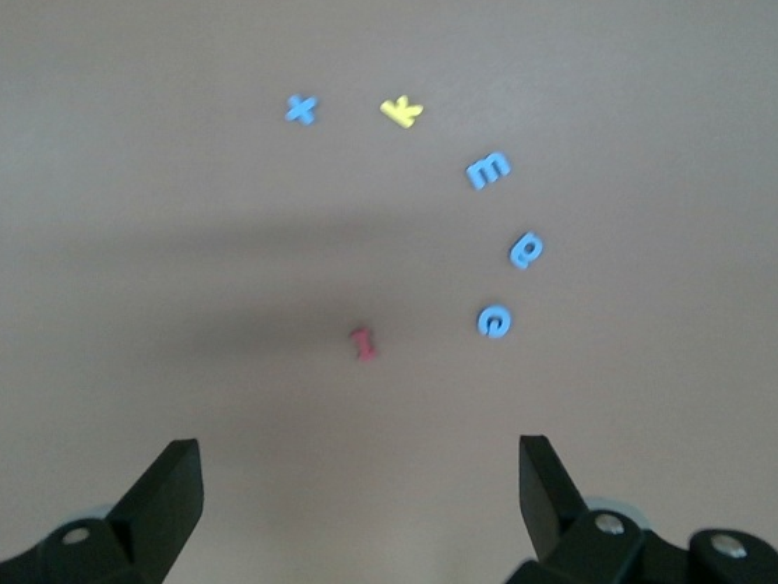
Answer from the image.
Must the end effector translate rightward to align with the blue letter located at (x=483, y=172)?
yes
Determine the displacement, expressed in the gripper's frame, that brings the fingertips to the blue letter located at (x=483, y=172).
9.9 cm right, 9.3 cm up, 36.9 cm forward
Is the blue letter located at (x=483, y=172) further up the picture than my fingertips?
yes
